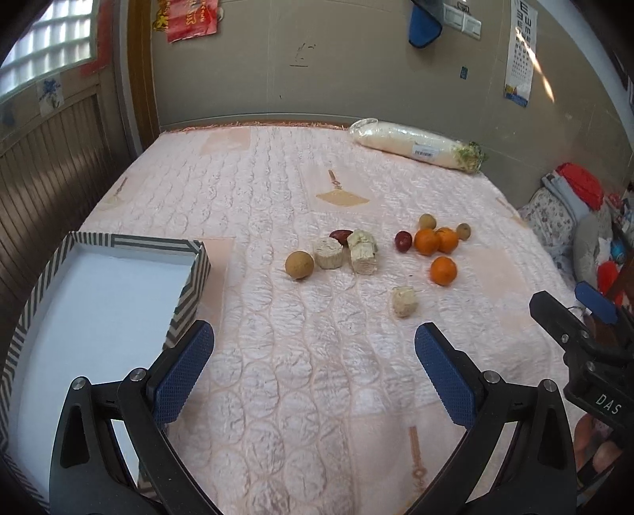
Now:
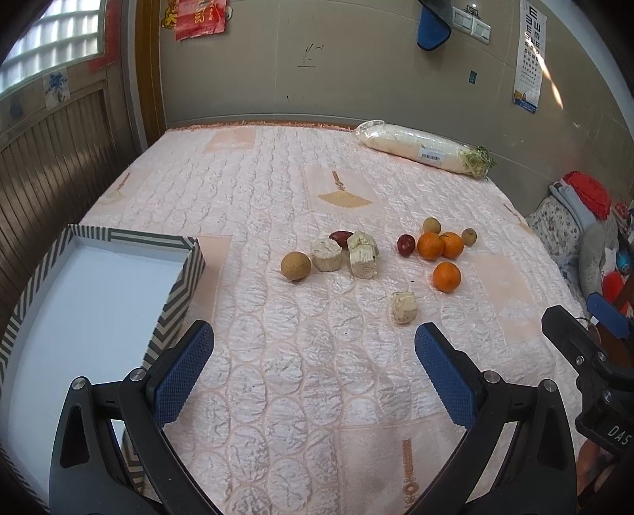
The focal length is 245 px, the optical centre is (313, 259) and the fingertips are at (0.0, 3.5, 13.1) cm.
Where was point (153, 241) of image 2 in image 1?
[157, 245]
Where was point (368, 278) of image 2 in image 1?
[368, 274]
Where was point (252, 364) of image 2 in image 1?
[263, 361]
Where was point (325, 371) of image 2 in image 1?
[333, 364]
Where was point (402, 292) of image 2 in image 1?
[402, 287]
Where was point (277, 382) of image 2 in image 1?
[288, 377]
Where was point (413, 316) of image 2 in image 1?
[413, 309]
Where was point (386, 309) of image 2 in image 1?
[387, 303]
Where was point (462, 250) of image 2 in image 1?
[457, 245]
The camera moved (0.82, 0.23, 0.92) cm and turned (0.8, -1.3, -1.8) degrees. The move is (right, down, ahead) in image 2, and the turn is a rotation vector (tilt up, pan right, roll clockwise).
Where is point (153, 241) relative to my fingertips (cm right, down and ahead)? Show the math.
In image 1: (157, 245)
Lens distortion: too large to triangulate
Estimated depth ≈ 20.7 cm
Right of the camera ≈ -16.1 cm
Down from the camera ≈ -1.8 cm
From the fingertips = (right, down, depth) - fingertips = (-16.1, -1.8, 20.7) - (0.0, 3.5, 13.1) = (-16.1, -5.3, 7.6) cm
Between the fingers? no
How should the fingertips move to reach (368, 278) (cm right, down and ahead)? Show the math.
In image 1: (368, 274)
Lens distortion: small
Without the rotation = (368, 274) rotated by (-0.8, 1.3, 1.8) degrees = (373, 279)
Parallax in x = 373 - 368 = 5 px, too small to triangulate
Estimated depth ≈ 23.9 cm
Right of the camera = (x - centre x) · depth / focal length = (368 - 313) · 23.9 / 245 = 5.4 cm
Down from the camera = (y - centre y) · depth / focal length = (278 - 259) · 23.9 / 245 = 1.9 cm
From the fingertips = (right, down, depth) - fingertips = (5.4, 1.9, 23.9) - (0.0, 3.5, 13.1) = (5.4, -1.6, 10.8) cm
Between the fingers? no
